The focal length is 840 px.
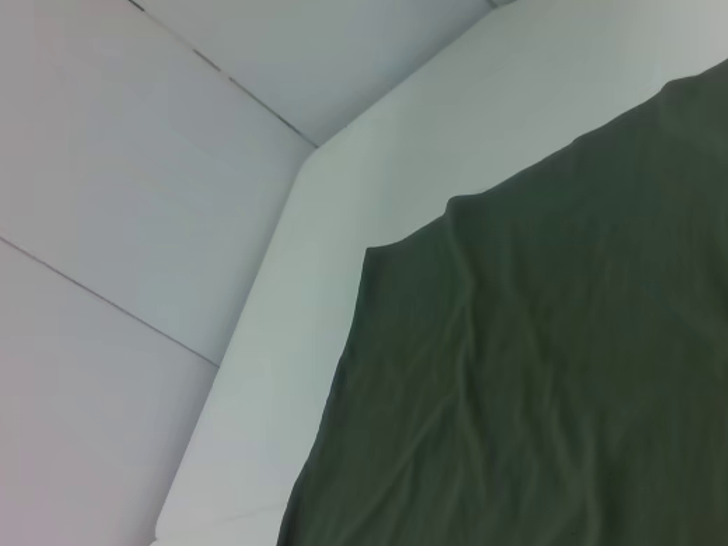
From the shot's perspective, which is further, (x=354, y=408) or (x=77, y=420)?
(x=77, y=420)

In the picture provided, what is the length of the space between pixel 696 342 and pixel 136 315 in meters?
0.71

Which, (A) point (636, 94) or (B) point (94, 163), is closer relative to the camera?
(A) point (636, 94)

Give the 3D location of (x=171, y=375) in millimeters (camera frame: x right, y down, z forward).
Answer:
(-224, 120, 1002)

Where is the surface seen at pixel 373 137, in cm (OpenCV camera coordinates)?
(1.1, -16.8, 105.4)

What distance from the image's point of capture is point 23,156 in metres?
0.98

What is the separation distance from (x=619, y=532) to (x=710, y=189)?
8.63 inches

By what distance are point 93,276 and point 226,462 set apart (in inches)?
11.13

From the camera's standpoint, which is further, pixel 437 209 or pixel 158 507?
pixel 158 507

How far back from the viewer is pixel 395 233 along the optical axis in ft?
2.77

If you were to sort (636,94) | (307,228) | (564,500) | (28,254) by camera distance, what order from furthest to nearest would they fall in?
(307,228) > (28,254) > (636,94) > (564,500)

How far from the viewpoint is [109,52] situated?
3.552ft

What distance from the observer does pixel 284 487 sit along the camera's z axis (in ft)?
2.39

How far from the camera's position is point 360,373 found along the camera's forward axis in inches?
28.80

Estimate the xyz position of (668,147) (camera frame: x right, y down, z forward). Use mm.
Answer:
(206, -85, 570)

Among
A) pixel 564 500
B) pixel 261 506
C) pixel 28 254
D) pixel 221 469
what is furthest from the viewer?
pixel 28 254

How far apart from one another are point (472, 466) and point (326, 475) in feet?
0.57

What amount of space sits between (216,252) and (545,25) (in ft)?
1.63

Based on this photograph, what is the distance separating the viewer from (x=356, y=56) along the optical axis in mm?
1084

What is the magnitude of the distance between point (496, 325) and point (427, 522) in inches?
5.89

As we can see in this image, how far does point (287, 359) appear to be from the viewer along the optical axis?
34.58 inches

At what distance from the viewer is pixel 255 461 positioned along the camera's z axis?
80.4 centimetres

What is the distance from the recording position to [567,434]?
489 millimetres
